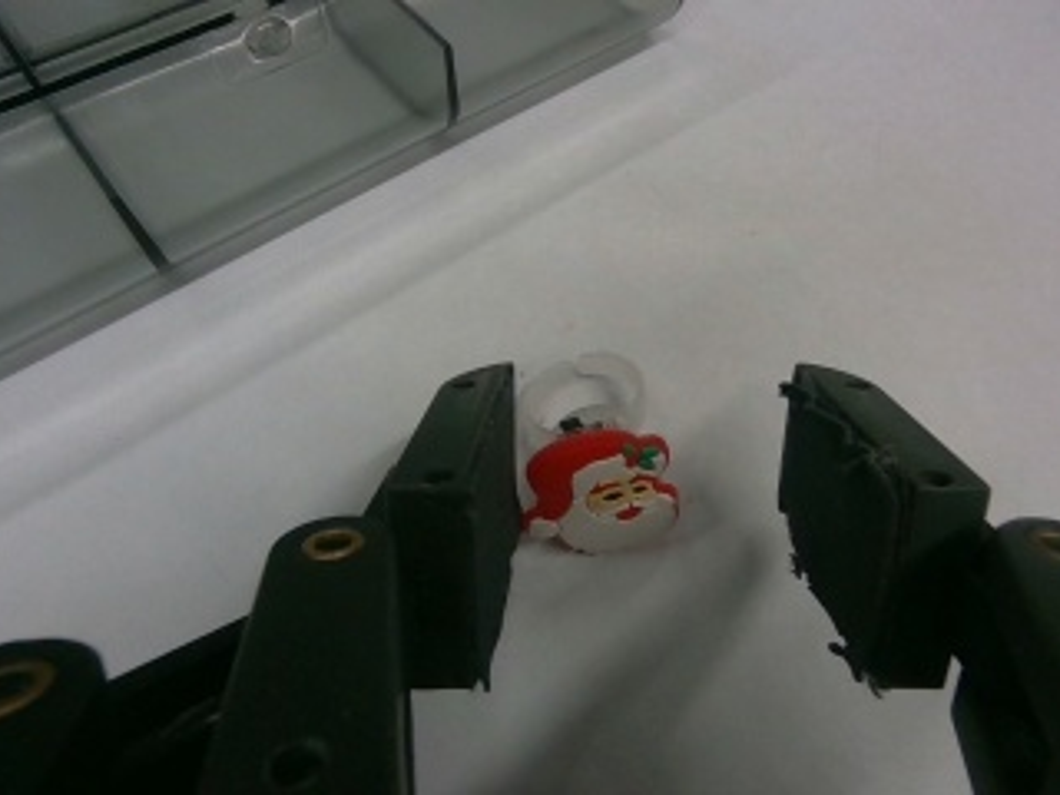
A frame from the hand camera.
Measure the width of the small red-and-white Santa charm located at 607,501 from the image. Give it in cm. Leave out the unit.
2.1
